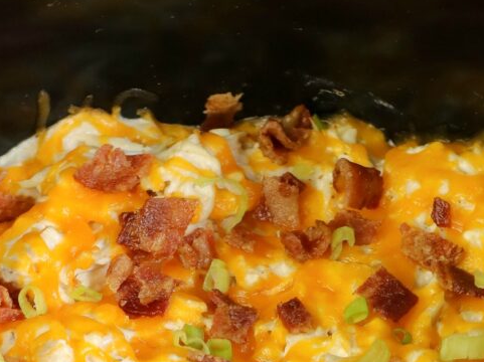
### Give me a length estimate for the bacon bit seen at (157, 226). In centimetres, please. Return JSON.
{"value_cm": 2.2}

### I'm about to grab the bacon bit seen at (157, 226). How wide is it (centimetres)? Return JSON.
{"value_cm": 1.5}

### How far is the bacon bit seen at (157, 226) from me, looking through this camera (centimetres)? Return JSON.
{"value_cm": 52.4}

